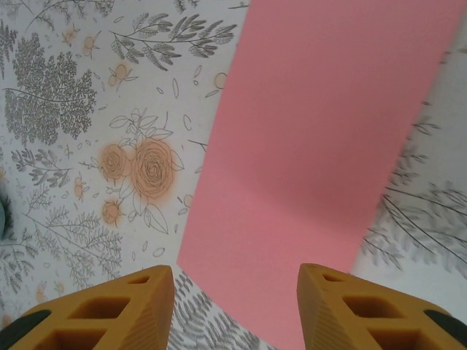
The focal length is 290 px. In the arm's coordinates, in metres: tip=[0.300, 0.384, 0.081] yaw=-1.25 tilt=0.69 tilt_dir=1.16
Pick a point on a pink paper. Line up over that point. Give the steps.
Pink paper: at (330, 79)
Going straight down, the gripper lands at: (301, 238)
Gap right in the picture ~ 0.014 m
Gap up in the picture ~ 0.078 m
Picture right, in the arm's axes = (cos(yaw), sin(yaw)) = (cos(-1.25), sin(-1.25)) = (0.315, -0.949)
Picture up, in the arm's axes = (-sin(yaw), cos(yaw)) = (0.949, 0.315)
Move = gap right * picture right + gap up * picture up = 0.014 * (0.315, -0.949) + 0.078 * (0.949, 0.315) = (0.078, 0.011) m
Target = tip + move = (0.300, 0.384) + (0.078, 0.011) = (0.378, 0.395) m
Length of the move = sqrt(0.078**2 + 0.011**2) = 0.079 m
Lined up before moving (within 0.02 m)? 0.079 >= 0.02, so no
